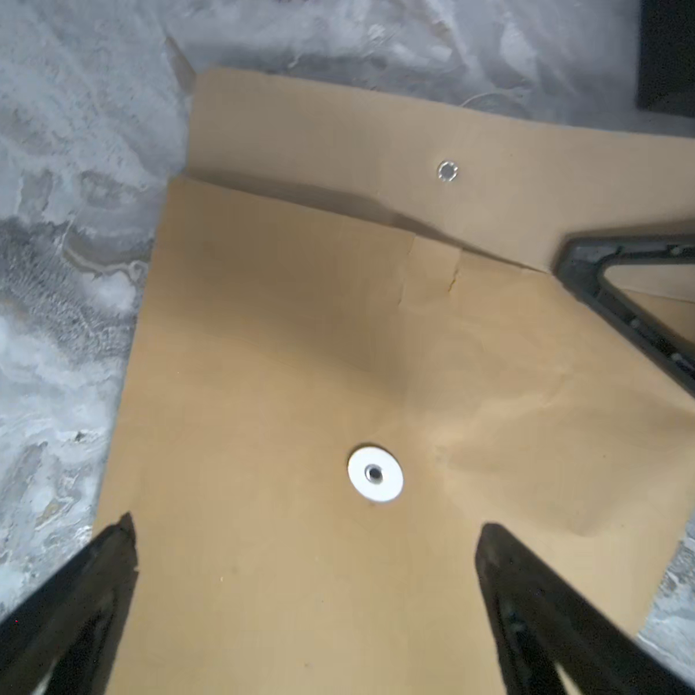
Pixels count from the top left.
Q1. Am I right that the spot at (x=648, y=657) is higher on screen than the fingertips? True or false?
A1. False

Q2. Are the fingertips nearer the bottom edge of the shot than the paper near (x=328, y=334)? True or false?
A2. True

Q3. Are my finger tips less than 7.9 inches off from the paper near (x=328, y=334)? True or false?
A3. True

